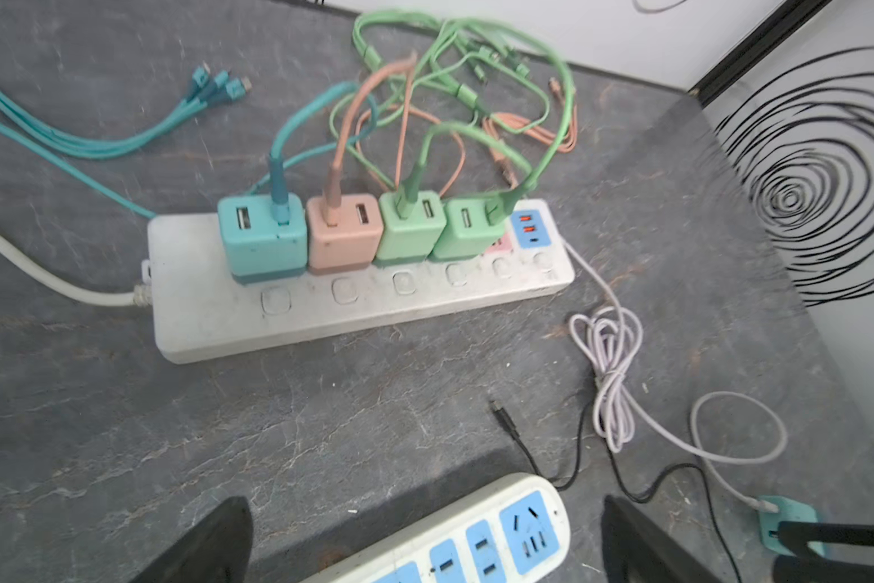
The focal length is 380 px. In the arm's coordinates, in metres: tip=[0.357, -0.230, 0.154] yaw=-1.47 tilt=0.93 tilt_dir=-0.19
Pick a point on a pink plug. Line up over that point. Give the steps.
Pink plug: pixel (344, 228)
Going straight down, the gripper lands at: (334, 487)
Gap right in the image ≈ -0.018 m (measured in the arm's xy plane; from this camera angle, the point appears right of the landing spot)
Gap up in the image ≈ 0.122 m
Image right, in the arm's axes = (cos(yaw), sin(yaw)) = (cos(-1.47), sin(-1.47)) = (0.101, -0.995)
Image up, in the arm's axes = (-sin(yaw), cos(yaw)) = (0.995, 0.101)
Move = gap right × image right + gap up × image up = -0.018 × (0.101, -0.995) + 0.122 × (0.995, 0.101) = (0.120, 0.030) m
New position = tip + move = (0.357, -0.230) + (0.120, 0.030) = (0.477, -0.200) m
Distance to move = √(0.120² + 0.030²) = 0.124 m
Lined up already (within 0.02 m)? 0.124 ≥ 0.02, so no
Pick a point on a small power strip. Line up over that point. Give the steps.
Small power strip: pixel (418, 575)
Going straight down, the gripper lands at: (334, 487)
Gap right in the image ≈ 0.043 m
Gap up in the image ≈ -0.039 m
Image right, in the arm's axes = (cos(yaw), sin(yaw)) = (cos(-1.47), sin(-1.47)) = (0.101, -0.995)
Image up, in the arm's axes = (-sin(yaw), cos(yaw)) = (0.995, 0.101)
Move = gap right × image right + gap up × image up = 0.043 × (0.101, -0.995) + (-0.039) × (0.995, 0.101) = (-0.034, -0.047) m
New position = tip + move = (0.357, -0.230) + (-0.034, -0.047) = (0.323, -0.277) m
Distance to move = √((-0.034)² + (-0.047)²) = 0.058 m
Lined up already (within 0.02 m)? 0.058 ≥ 0.02, so no
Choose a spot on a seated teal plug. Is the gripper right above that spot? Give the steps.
Seated teal plug: pixel (263, 234)
Going straight down, the gripper lands at: (334, 487)
Gap right in the image ≈ -0.057 m
Gap up in the image ≈ 0.109 m
Image right, in the arm's axes = (cos(yaw), sin(yaw)) = (cos(-1.47), sin(-1.47)) = (0.101, -0.995)
Image up, in the arm's axes = (-sin(yaw), cos(yaw)) = (0.995, 0.101)
Move = gap right × image right + gap up × image up = -0.057 × (0.101, -0.995) + 0.109 × (0.995, 0.101) = (0.103, 0.068) m
New position = tip + move = (0.357, -0.230) + (0.103, 0.068) = (0.460, -0.162) m
Distance to move = √(0.103² + 0.068²) = 0.123 m
Lined up (within 0.02 m)? 0.123 ≥ 0.02, so no
